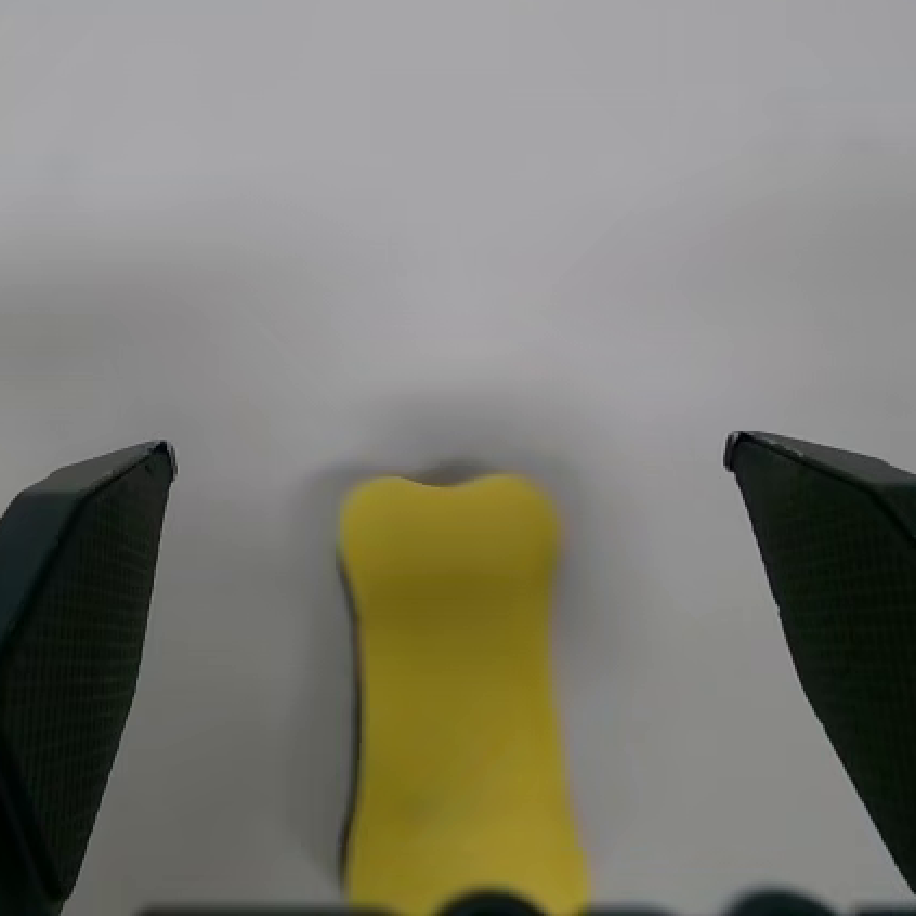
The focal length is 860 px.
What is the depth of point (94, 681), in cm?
7.6
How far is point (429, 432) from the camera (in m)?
0.177
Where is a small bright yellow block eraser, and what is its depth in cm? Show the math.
Pixel: (464, 808)
Edges: (357, 696), (550, 693)
Size in the image = √((550 − 357)² + (696 − 693)²) = 193 px
Real size ≈ 3.2 cm
Distance from the camera = focal length × real size ÷ size in the image = 860 × 3.2 ÷ 193 = 14.3 cm
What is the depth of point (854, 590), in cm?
7.7
